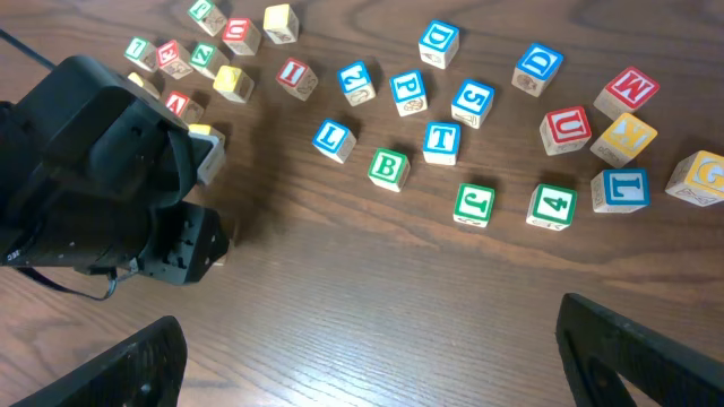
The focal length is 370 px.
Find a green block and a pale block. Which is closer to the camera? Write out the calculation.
Green block: pixel (476, 197), depth ~ 31.9 cm
Pale block: pixel (285, 37), depth ~ 43.6 cm
Compare the depths: 31.9 < 43.6
Closer to the camera: green block
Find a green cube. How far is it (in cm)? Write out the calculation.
Pixel: (551, 208)
Edges: (547, 227), (557, 186)
Size in the image = sqrt((557 - 547)**2 + (227 - 186)**2) = 42 px
Real size ~ 3.5 cm
Distance from the camera = focal length * real size / size in the image = 370 * 3.5 / 42 = 30.8 cm
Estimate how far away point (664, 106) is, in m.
0.32
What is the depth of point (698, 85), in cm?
32.1
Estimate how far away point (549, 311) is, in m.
0.31
